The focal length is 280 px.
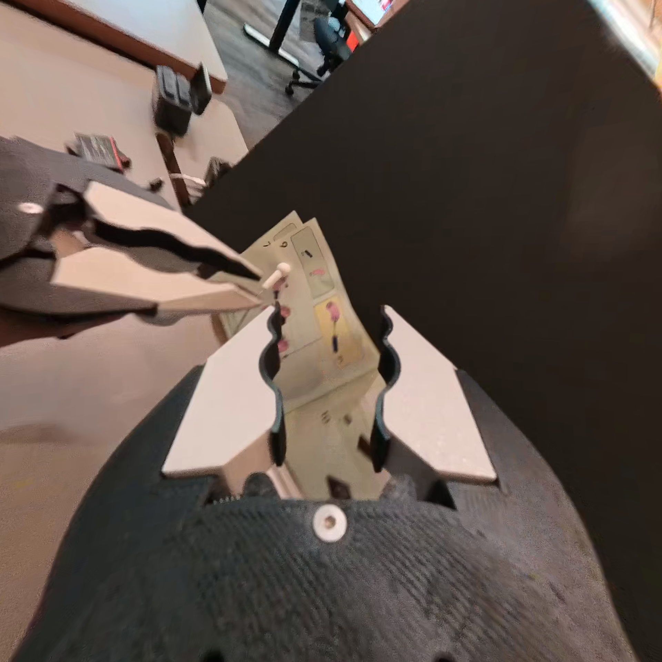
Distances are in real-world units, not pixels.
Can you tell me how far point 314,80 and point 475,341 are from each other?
10.485 ft

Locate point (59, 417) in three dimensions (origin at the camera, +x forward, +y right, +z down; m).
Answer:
(0.254, -0.249, 0.079)

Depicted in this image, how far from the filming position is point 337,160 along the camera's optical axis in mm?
194

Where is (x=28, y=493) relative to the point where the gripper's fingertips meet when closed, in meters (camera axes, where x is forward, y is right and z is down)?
(0.073, -0.246, 0.146)

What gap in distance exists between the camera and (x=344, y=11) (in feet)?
5.395

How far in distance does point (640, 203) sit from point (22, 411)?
0.454 m

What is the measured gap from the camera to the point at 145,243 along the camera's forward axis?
6.40 inches

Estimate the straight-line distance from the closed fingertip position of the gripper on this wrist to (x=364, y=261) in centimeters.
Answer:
5.6

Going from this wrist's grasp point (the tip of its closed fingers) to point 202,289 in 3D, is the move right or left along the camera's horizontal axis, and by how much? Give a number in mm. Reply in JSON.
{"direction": "left", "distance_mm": 74}

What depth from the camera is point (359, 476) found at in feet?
0.657

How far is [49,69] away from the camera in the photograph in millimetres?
380

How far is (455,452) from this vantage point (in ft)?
0.217

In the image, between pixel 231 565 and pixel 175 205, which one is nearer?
pixel 231 565

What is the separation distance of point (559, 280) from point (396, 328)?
110 mm

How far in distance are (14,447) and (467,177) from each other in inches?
15.65

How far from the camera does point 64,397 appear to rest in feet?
0.858

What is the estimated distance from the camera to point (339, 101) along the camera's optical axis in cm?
19.1

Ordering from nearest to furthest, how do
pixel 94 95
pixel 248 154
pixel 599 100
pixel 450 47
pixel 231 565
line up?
pixel 231 565
pixel 599 100
pixel 450 47
pixel 248 154
pixel 94 95

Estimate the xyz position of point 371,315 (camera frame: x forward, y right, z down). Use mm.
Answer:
(192, 28, -11)

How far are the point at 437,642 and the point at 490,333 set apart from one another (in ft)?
0.516

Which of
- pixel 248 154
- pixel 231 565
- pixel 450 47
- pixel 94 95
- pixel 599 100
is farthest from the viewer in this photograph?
pixel 94 95

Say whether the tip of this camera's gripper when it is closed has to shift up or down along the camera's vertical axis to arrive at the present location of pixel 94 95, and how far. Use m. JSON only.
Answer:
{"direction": "up", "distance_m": 0.332}

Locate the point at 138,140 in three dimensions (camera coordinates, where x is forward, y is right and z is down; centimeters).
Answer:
(42.3, -29.4, -29.0)

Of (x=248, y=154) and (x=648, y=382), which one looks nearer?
(x=648, y=382)

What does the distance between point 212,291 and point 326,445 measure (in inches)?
5.29

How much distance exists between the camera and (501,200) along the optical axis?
0.159 meters

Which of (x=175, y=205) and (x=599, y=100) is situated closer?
(x=599, y=100)
